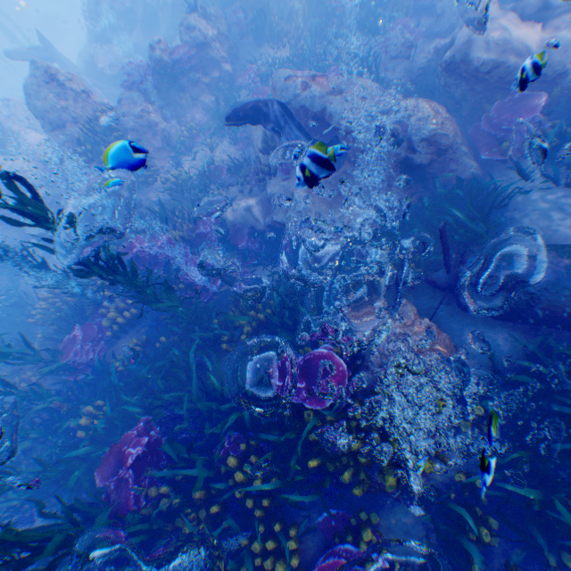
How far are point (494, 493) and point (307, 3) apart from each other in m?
17.6

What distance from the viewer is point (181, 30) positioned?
11.1 metres

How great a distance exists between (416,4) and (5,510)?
67.7 feet

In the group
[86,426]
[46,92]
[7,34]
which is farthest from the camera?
[7,34]

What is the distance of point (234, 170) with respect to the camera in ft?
36.3

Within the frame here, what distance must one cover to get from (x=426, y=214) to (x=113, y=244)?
9.12 metres

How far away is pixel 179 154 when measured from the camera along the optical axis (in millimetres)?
11633

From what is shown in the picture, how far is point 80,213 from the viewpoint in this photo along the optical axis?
11.3 m

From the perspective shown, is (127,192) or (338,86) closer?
(338,86)

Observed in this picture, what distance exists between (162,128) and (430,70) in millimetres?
9841

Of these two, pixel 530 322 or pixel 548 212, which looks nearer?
pixel 530 322

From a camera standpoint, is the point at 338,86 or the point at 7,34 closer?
the point at 338,86

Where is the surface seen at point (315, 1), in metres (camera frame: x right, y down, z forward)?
(1.33, -12.65, 12.71)

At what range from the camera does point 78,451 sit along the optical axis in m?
6.23

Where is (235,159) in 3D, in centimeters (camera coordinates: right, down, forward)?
(-196, -501, 1132)

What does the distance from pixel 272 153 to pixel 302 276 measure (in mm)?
4795

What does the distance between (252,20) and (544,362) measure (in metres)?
16.0

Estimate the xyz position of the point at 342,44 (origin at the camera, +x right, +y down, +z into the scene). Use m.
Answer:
(2.24, -9.53, 11.27)

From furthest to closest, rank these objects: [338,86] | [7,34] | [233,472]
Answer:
[7,34], [338,86], [233,472]

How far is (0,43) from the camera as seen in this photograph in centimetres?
3550

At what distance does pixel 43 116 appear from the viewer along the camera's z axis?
411 inches

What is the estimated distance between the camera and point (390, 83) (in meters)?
9.32

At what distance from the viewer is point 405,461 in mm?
3814
